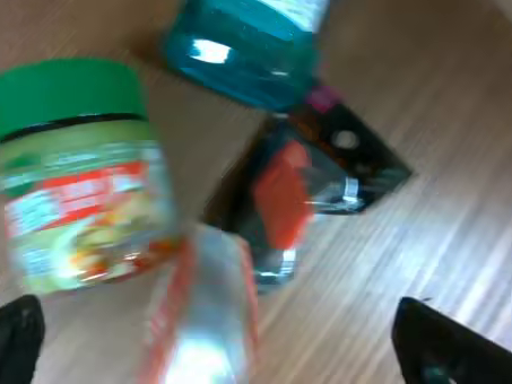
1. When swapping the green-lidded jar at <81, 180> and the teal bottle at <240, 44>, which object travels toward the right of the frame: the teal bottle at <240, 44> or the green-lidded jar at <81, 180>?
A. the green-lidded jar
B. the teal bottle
A. the green-lidded jar
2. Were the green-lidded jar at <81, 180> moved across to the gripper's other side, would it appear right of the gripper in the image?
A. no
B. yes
B. yes
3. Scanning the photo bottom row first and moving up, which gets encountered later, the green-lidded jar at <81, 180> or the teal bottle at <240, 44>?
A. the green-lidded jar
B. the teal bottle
B. the teal bottle
